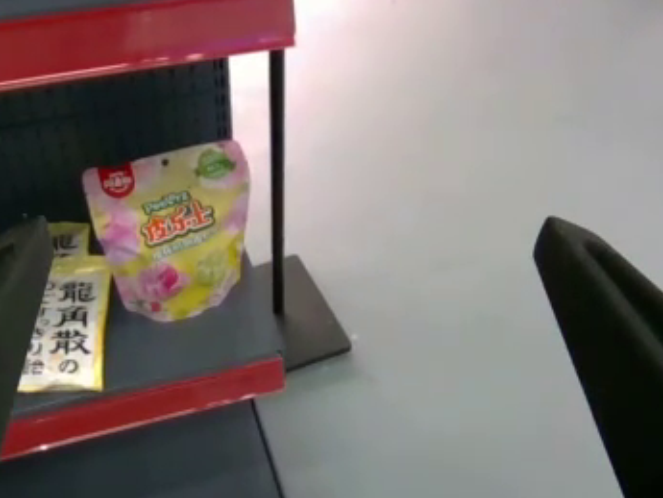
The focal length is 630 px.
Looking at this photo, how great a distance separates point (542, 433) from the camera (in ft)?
4.11

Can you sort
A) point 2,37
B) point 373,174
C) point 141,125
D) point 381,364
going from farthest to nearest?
point 373,174 → point 381,364 → point 141,125 → point 2,37

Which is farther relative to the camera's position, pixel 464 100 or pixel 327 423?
pixel 464 100

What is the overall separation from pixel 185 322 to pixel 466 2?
2.09m

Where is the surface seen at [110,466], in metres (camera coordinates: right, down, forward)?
(-0.366, 0.363, 1.014)

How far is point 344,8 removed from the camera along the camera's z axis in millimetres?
2360

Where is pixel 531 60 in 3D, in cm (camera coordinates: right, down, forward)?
(64.7, -61.7, 222.1)

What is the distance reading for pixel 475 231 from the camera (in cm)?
163.3

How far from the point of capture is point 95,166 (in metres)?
0.81

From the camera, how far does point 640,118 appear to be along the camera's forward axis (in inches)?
80.82

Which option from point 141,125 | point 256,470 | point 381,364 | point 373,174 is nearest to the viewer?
point 141,125

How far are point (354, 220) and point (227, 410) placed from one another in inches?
25.96

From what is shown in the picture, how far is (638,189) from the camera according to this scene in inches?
71.89

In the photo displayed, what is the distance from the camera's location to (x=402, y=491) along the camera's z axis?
3.721ft

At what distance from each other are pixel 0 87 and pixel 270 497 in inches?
32.45

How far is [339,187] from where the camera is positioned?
66.81 inches

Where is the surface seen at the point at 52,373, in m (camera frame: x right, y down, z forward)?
(-0.296, 0.134, 0.645)

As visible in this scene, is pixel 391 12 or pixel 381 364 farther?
pixel 391 12

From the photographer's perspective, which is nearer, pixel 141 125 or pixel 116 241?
pixel 116 241

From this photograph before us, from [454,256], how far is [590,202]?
1.466ft

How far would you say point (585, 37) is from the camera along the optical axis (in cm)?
235.6

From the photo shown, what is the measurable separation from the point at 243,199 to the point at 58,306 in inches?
9.87

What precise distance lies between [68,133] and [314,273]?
791 millimetres
